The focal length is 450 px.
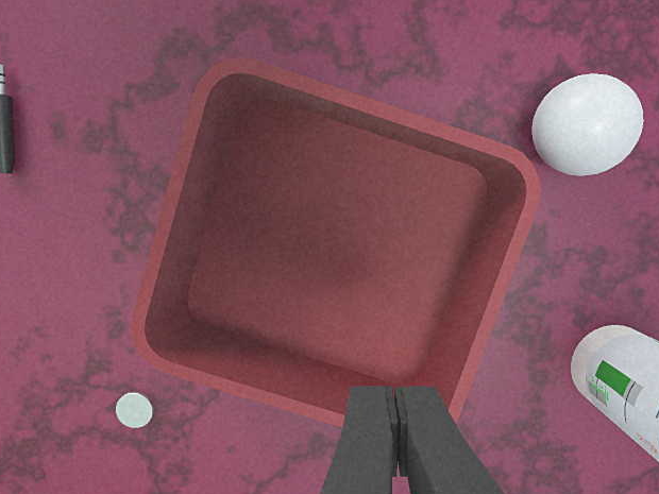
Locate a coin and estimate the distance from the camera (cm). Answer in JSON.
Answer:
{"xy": [134, 409], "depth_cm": 23.9}

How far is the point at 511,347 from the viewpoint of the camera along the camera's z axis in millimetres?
229

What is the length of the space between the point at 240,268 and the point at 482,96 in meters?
0.143

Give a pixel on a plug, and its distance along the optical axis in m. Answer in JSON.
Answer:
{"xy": [2, 124], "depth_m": 0.218}

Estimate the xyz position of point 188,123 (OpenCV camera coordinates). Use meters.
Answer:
(-0.052, -0.046, 0.171)

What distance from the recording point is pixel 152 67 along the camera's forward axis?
21.9cm

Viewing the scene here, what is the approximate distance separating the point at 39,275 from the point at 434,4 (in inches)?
9.17

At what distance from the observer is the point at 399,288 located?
0.736 feet

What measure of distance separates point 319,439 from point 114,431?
0.107 meters

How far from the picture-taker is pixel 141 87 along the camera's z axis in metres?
0.220

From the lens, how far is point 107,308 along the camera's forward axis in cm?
23.5

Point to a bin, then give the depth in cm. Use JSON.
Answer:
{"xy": [327, 245], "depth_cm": 22.3}

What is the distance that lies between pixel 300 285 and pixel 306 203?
41mm

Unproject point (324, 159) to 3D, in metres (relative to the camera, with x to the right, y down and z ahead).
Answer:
(-0.002, -0.042, 0.218)

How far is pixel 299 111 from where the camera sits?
0.215 metres

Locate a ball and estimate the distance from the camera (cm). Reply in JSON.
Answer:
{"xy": [587, 124], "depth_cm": 17.5}

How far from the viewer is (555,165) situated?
0.635 ft

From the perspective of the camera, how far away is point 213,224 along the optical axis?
0.224 meters
